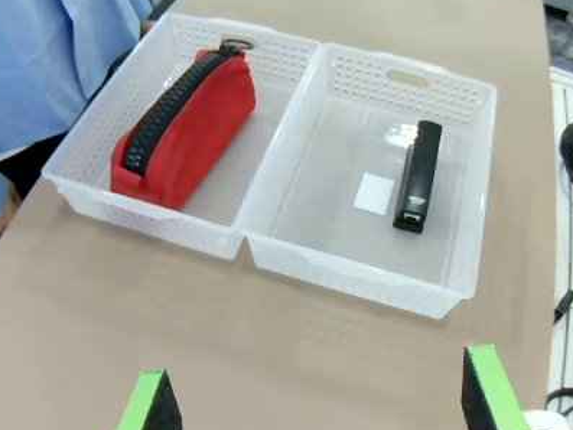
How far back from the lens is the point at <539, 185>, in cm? about 59.3 cm
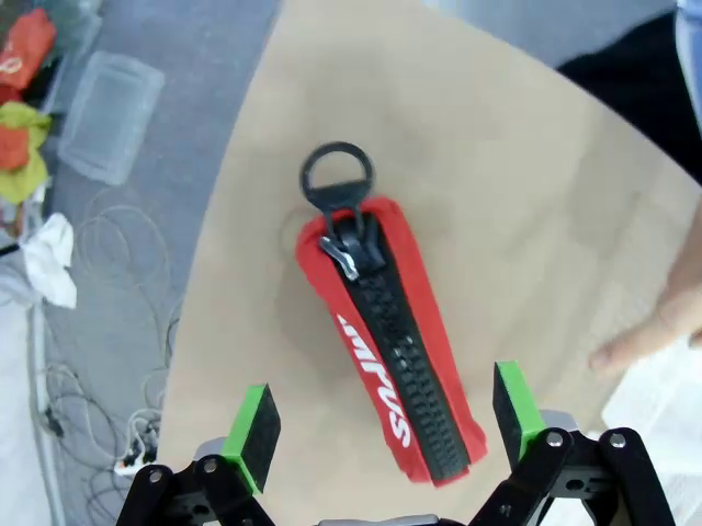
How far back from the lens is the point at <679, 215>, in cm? about 29.6 cm
